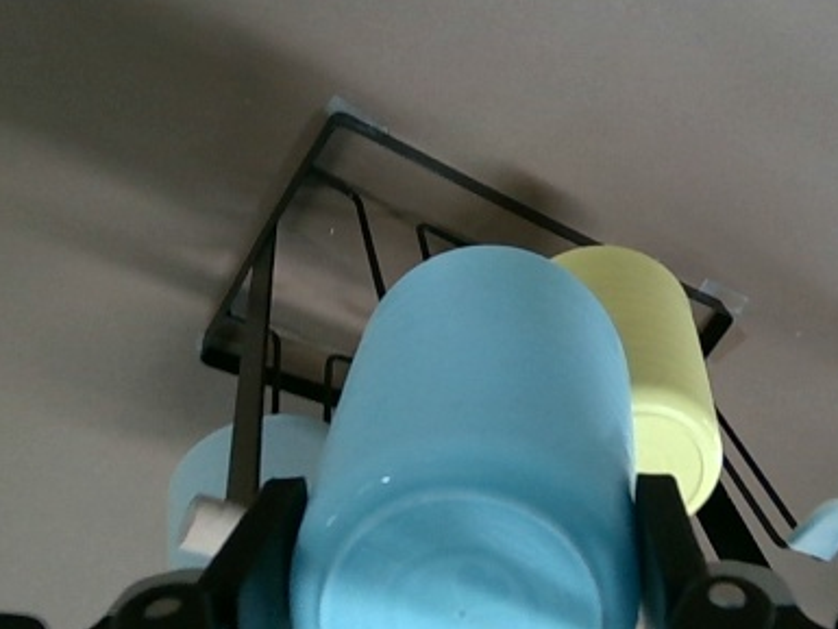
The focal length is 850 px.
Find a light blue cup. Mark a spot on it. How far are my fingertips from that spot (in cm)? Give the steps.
Where the fingertips would meet: at (471, 513), depth ≈ 16.4 cm
Light blue cup: at (466, 571), depth ≈ 12.8 cm
Ahead = object depth − fingertip depth = 12.8 − 16.4 = -3.6 cm
Right of the fingertips ≈ 0.1 cm
Down from the fingertips ≈ -0.5 cm
Total distance = √(ahead² + right² + down²) = √((-3.6)² + 0.1² + (-0.5)²) = 3.6 cm
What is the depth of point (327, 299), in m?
0.39
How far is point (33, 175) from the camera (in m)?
0.34
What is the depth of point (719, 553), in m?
0.32
